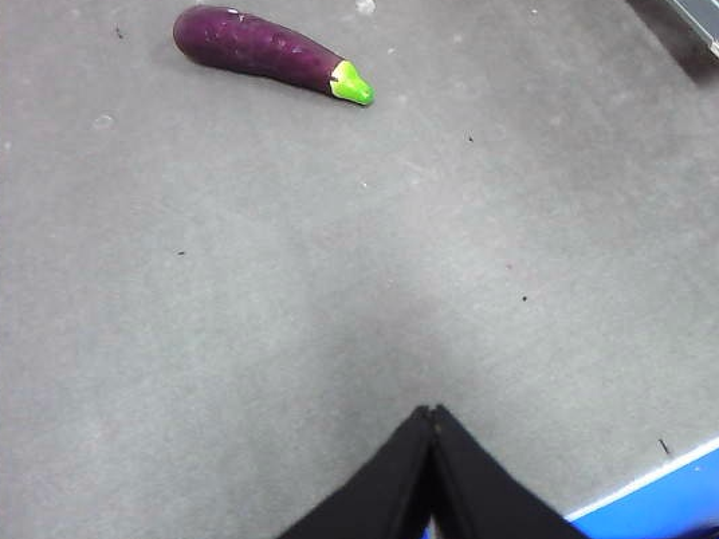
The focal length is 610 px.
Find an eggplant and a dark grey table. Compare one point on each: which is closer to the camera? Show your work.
Eggplant: pixel (270, 50), depth ≈ 44.8 cm
Dark grey table: pixel (260, 276), depth ≈ 39.8 cm
Comparison: 39.8 < 44.8
Closer to the camera: dark grey table
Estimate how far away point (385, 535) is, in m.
0.08
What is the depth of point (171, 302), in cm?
39.4
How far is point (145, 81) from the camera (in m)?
0.49
